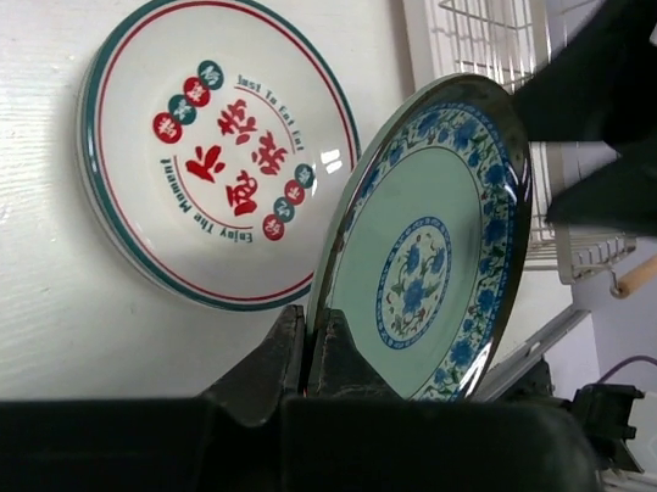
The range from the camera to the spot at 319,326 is 12 centimeters.
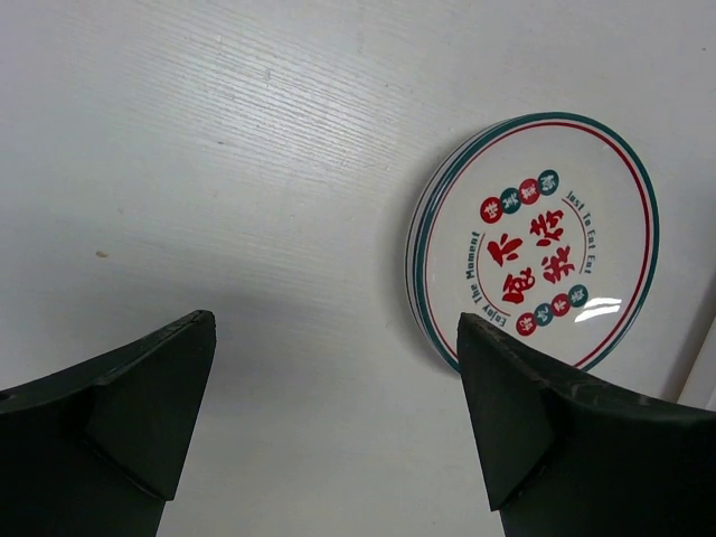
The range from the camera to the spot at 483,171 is 29 centimeters.
